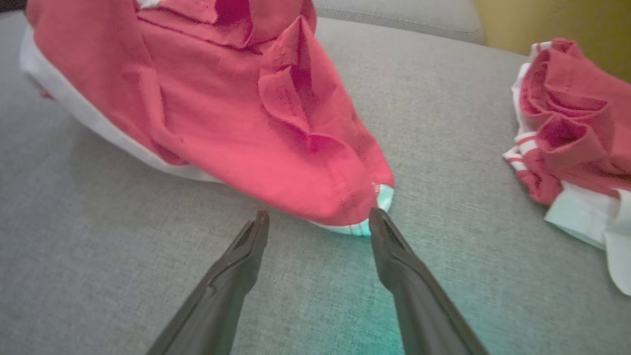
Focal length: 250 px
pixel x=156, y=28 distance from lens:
0.170 metres
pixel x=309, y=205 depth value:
0.116 metres
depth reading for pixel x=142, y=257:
0.120 metres
